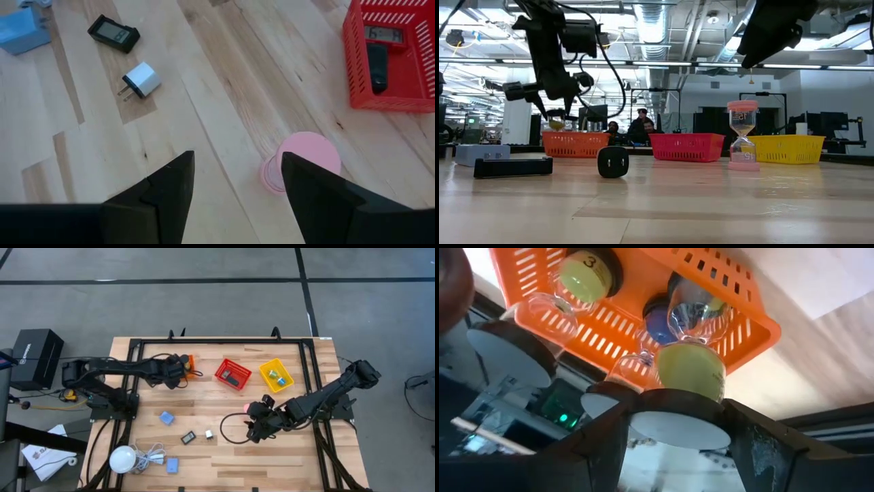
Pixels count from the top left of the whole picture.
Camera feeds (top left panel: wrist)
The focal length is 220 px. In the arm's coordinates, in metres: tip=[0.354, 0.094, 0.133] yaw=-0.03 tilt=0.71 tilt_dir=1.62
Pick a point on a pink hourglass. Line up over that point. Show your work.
Pink hourglass: at (314, 148)
Going straight down, the gripper lands at: (235, 183)
Gap right in the image ≈ 0.055 m
Gap up in the image ≈ 0.017 m
Image right, in the arm's axes = (cos(yaw), sin(yaw)) = (cos(-0.03), sin(-0.03)) = (1.000, -0.030)
Image up, in the arm's axes = (-sin(yaw), cos(yaw)) = (0.030, 1.000)
Move = gap right · image right + gap up · image up = 0.055 · (1.000, -0.030) + 0.017 · (0.030, 1.000) = (0.056, 0.015) m
Goal = tip + move = (0.354, 0.094) + (0.056, 0.015) = (0.410, 0.109) m
Distance to move = √(0.056² + 0.015²) = 0.058 m
Lined up before moving (within 0.02 m)? 0.058 ≥ 0.02, so no
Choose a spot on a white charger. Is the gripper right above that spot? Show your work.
White charger: at (139, 81)
Going straight down, the gripper lands at: (235, 183)
Gap right in the image ≈ -0.111 m
Gap up in the image ≈ 0.114 m
Image right, in the arm's axes = (cos(yaw), sin(yaw)) = (cos(-0.03), sin(-0.03)) = (1.000, -0.030)
Image up, in the arm's axes = (-sin(yaw), cos(yaw)) = (0.030, 1.000)
Move = gap right · image right + gap up · image up = -0.111 · (1.000, -0.030) + 0.114 · (0.030, 1.000) = (-0.108, 0.117) m
Goal = tip + move = (0.354, 0.094) + (-0.108, 0.117) = (0.246, 0.211) m
Distance to move = √((-0.108)² + 0.117²) = 0.159 m
Lined up (within 0.02 m)? 0.159 ≥ 0.02, so no
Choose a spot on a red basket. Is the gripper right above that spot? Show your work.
Red basket: at (401, 58)
Going straight down, the gripper lands at: (235, 183)
Gap right in the image ≈ 0.215 m
Gap up in the image ≈ 0.156 m
Image right, in the arm's axes = (cos(yaw), sin(yaw)) = (cos(-0.03), sin(-0.03)) = (1.000, -0.030)
Image up, in the arm's axes = (-sin(yaw), cos(yaw)) = (0.030, 1.000)
Move = gap right · image right + gap up · image up = 0.215 · (1.000, -0.030) + 0.156 · (0.030, 1.000) = (0.220, 0.150) m
Goal = tip + move = (0.354, 0.094) + (0.220, 0.150) = (0.574, 0.244) m
Distance to move = √(0.220² + 0.150²) = 0.266 m
Lined up (within 0.02 m)? 0.266 ≥ 0.02, so no
